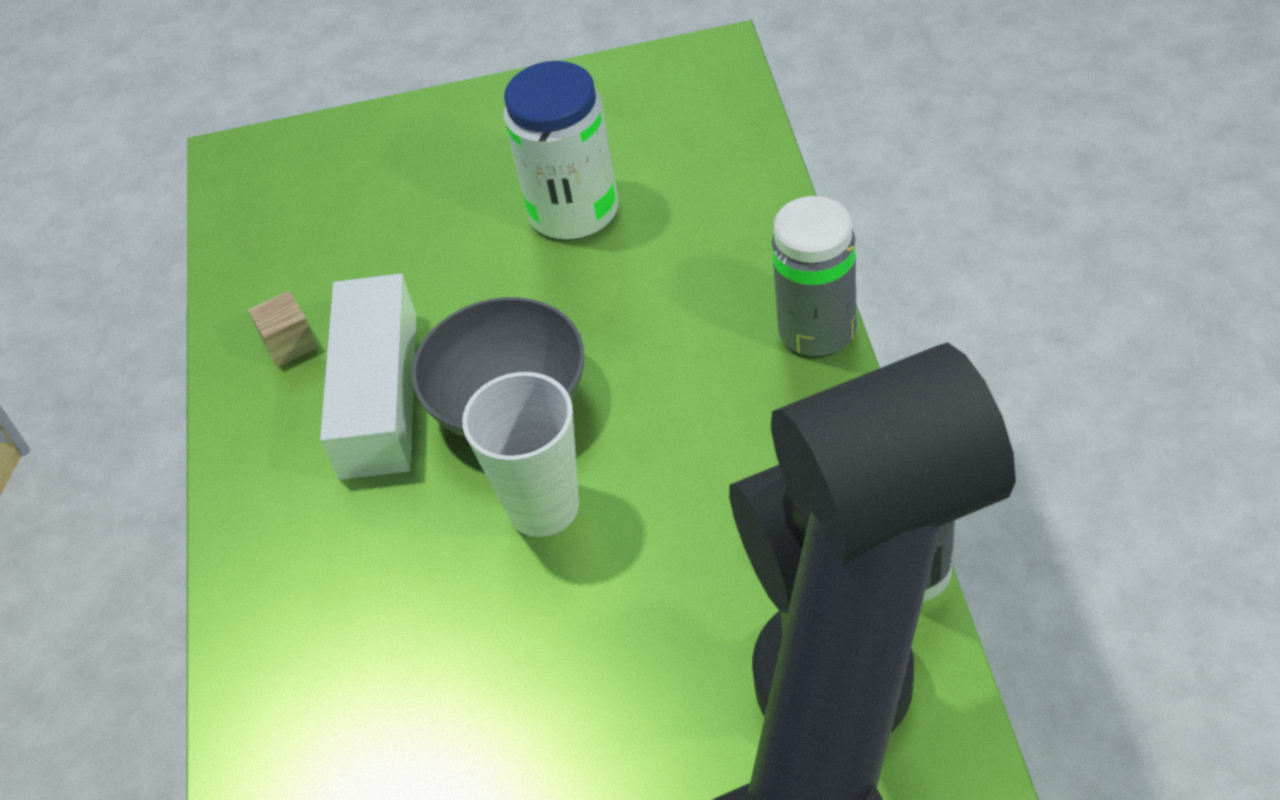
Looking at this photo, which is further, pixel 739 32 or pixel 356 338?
pixel 739 32

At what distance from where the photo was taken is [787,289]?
1198 millimetres

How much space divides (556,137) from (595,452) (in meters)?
0.254

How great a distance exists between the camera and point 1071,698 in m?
1.867

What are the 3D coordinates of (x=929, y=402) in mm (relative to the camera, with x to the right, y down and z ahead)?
(130, 1, 723)

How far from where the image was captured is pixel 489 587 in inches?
45.39

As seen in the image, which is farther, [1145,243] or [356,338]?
[1145,243]

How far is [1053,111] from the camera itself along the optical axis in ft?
8.150

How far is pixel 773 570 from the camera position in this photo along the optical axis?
89.6cm

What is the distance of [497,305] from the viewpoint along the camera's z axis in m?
1.269

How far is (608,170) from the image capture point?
52.40 inches

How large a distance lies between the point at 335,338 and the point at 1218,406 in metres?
1.307

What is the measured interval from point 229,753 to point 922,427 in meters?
0.597

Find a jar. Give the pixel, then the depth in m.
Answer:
(560, 149), 1.277 m

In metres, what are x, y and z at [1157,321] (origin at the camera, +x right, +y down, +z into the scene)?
(0.709, -0.107, 2.202)

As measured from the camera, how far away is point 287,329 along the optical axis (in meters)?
1.289

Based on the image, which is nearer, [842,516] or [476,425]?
[842,516]

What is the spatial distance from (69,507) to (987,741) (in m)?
1.557
